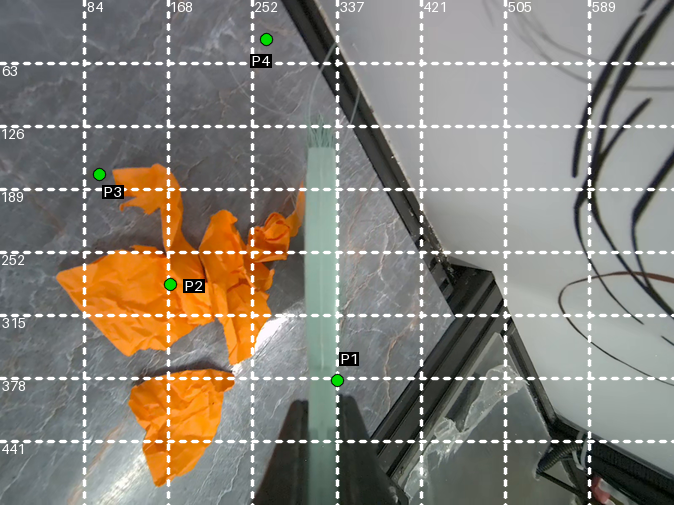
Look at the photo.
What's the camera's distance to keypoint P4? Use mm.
179
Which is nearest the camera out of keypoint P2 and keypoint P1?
keypoint P2
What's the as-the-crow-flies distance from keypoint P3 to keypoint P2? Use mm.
66
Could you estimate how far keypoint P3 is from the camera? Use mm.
142
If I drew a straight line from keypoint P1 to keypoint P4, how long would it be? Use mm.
236
